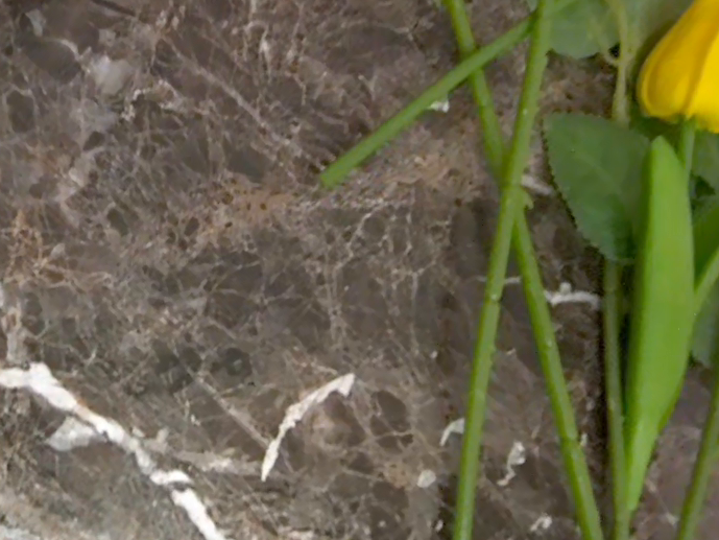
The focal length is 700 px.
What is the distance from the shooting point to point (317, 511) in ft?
0.727

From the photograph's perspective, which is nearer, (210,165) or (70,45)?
(70,45)

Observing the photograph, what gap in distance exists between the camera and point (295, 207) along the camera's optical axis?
0.733 feet

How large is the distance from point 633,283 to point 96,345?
189mm

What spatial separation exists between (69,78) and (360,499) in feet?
0.491

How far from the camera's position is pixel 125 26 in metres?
0.197

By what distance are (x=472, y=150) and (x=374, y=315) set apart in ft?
0.213

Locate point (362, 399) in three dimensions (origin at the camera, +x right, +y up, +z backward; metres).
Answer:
(-0.001, -0.039, -0.233)

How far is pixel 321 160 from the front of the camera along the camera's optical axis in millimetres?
229

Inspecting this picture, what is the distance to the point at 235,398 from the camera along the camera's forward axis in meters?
0.209

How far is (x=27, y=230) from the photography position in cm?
17.7

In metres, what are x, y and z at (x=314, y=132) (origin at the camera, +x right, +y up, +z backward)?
(-0.016, 0.040, -0.229)

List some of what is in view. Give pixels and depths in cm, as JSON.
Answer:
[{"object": "yellow tulip", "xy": [714, 51], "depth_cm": 27.0}]

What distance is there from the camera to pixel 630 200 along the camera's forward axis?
0.912 feet

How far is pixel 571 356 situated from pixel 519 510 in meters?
0.053

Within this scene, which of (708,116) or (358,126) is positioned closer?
(358,126)

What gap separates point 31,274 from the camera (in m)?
0.177

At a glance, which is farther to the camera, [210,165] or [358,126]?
[358,126]
